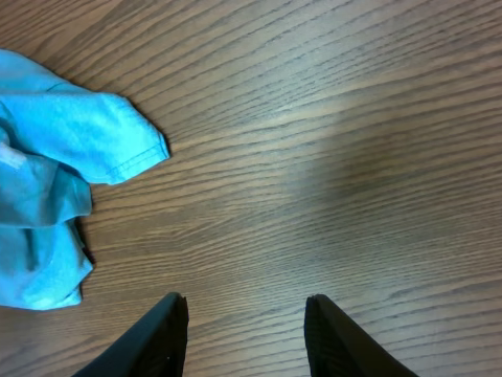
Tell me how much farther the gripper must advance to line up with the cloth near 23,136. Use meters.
0.194 m
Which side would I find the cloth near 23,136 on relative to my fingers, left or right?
left
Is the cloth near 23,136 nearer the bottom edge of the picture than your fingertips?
no
